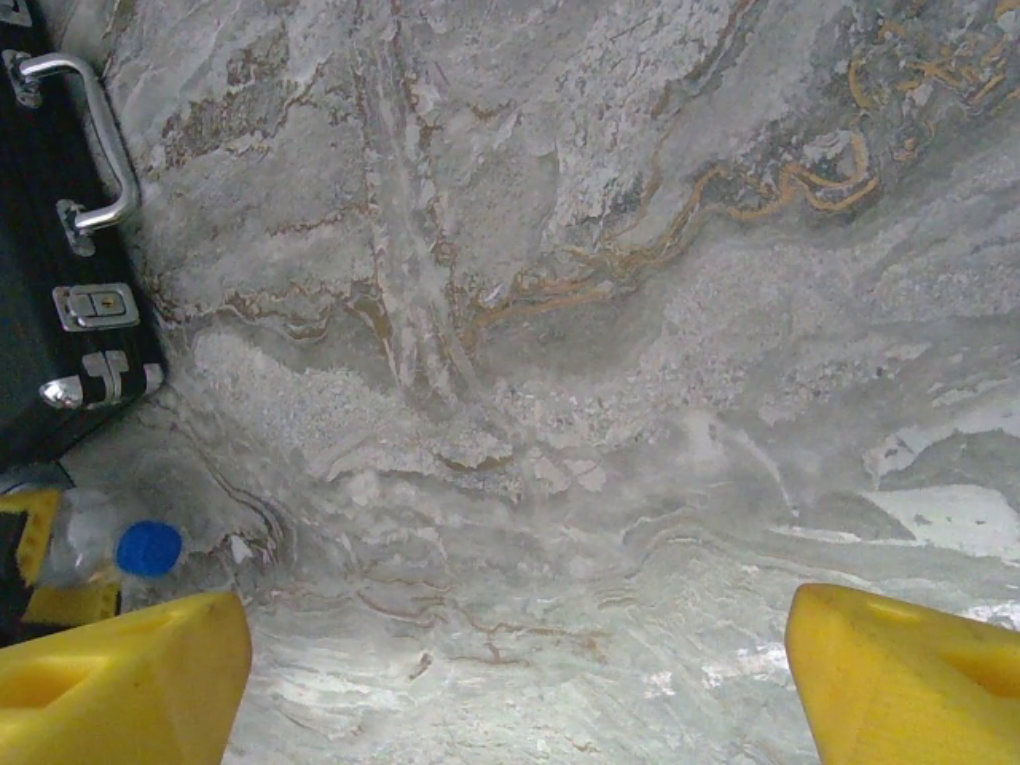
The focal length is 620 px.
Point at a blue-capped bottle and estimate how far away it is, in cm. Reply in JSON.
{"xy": [104, 541], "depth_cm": 38.3}
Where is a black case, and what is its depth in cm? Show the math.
Position in the image: (80, 346)
Edge pixels: (82, 62), (82, 437)
Size in pixels = 437 − 62 = 375 px
True size ≈ 22.2 cm
Depth = focal length × true size ÷ size in pixels = 620 × 22.2 ÷ 375 = 36.7 cm
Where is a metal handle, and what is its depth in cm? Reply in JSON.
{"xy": [48, 64], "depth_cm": 35.9}
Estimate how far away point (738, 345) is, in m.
0.19
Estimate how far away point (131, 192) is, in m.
0.36
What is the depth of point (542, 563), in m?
0.25
